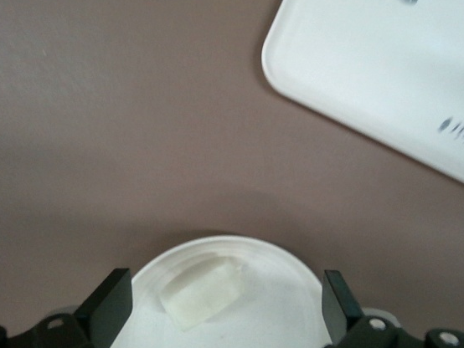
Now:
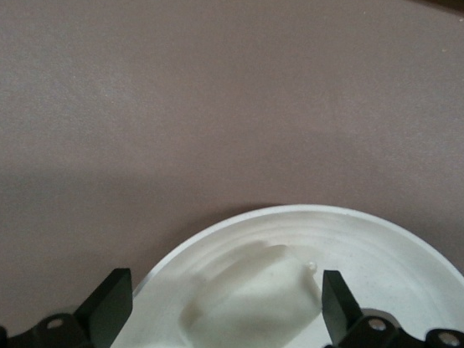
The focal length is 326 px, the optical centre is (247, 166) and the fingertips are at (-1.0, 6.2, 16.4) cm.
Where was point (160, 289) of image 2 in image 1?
[148, 276]
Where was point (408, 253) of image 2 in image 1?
[296, 268]
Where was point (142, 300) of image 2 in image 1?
[136, 284]
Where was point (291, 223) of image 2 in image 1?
[230, 244]
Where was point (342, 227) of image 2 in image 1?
[261, 250]
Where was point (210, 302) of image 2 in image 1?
[180, 285]
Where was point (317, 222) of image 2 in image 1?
[247, 245]
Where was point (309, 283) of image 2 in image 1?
[236, 278]
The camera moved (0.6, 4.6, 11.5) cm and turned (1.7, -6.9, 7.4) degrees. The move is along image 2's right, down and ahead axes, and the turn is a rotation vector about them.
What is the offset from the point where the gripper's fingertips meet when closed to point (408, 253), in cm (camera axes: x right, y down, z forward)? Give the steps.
Same point in image 1: (296, 268)
Lens distortion: small
With the camera's turn undone = (296, 268) rotated by (-1.7, 6.9, -7.4) degrees = (352, 272)
Shift in x = 352 − 408 = -56 px
Pixels from centre = 352 − 247 = 105 px
Depth = (focal length × move right − pixels from centre × move ahead) / shift = (326 × 0.6 − 105 × 11.5) / (-56) = (195.6 − 1207.5) / (-56) = -1011.9 / (-56) = 18.1 cm
Right of the camera = (x − centre x) × depth / focal length = (408 − 247) × 18.1 / 326 = 8.9 cm
Down from the camera = (y − centre y) × depth / focal length = (253 − 166) × 18.1 / 326 = 4.8 cm
Offset = (right, down, depth) − fingertips = (8.9, 4.8, 18.1) − (-1.0, 6.2, 16.4) = (9.9, -1.4, 1.7) cm
Would closing now pinch that exact spot? no
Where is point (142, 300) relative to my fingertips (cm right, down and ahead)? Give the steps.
Same point in image 1: (136, 284)
Lens distortion: small
With the camera's turn undone = (136, 284) rotated by (-1.7, 6.9, -7.4) degrees = (193, 302)
Shift in x = 193 − 142 = 51 px
Pixels from centre = 193 − 247 = -54 px
Depth = (focal length × move right − pixels from centre × move ahead) / shift = (326 × 0.6 − (-54) × 11.5) / 51 = (195.6 − (-621)) / 51 = 816.6 / 51 = 16.0 cm
Right of the camera = (x − centre x) × depth / focal length = (142 − 247) × 16.0 / 326 = -5.2 cm
Down from the camera = (y − centre y) × depth / focal length = (300 − 166) × 16.0 / 326 = 6.6 cm
Offset = (right, down, depth) − fingertips = (-5.2, 6.6, 16.0) − (-1.0, 6.2, 16.4) = (-4.2, 0.4, -0.4) cm
Would closing now pinch that exact spot? maybe
